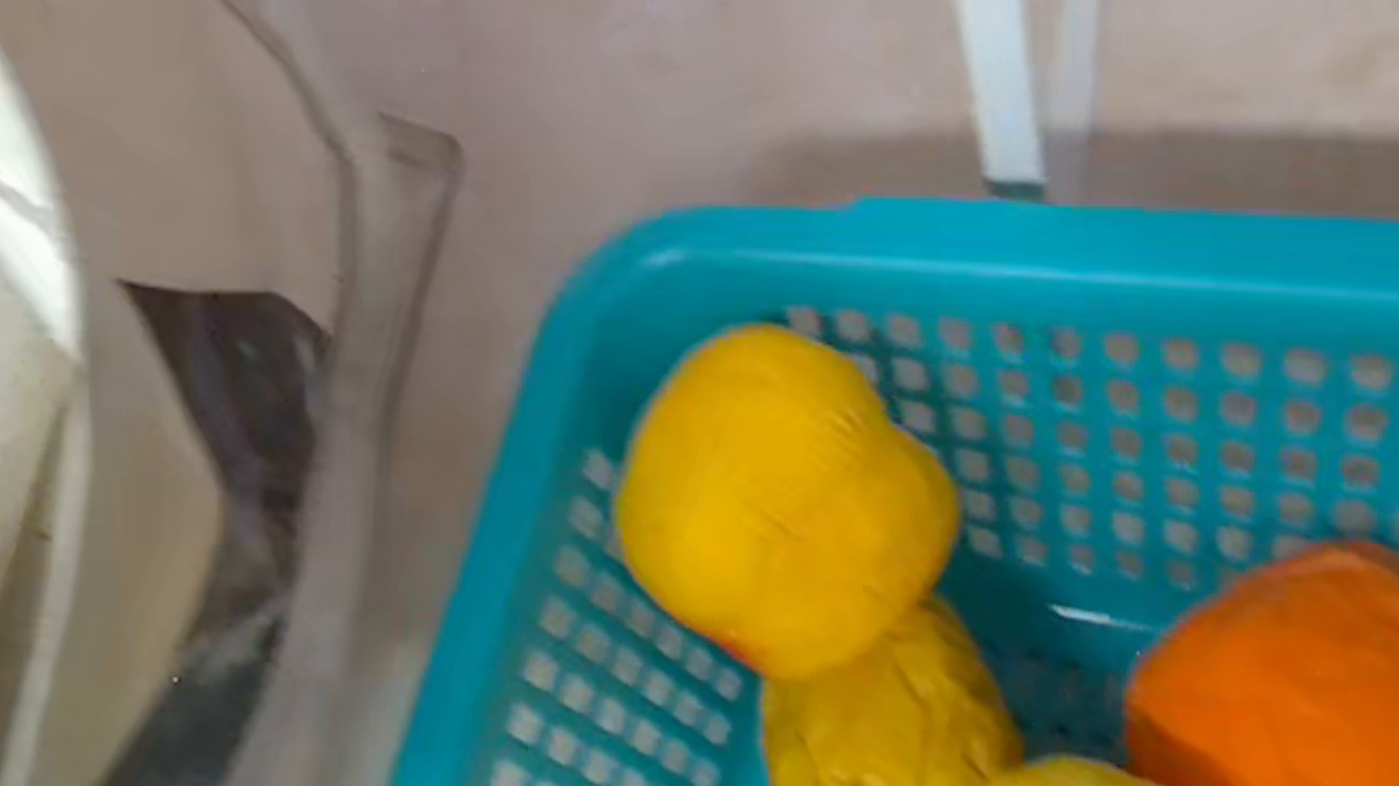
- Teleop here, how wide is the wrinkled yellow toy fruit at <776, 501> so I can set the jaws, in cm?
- 6.2 centimeters
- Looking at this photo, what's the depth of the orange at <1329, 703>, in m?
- 0.252 meters
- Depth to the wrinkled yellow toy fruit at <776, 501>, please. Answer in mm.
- 272 millimeters
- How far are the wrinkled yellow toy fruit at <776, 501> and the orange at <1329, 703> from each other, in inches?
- 4.0 inches
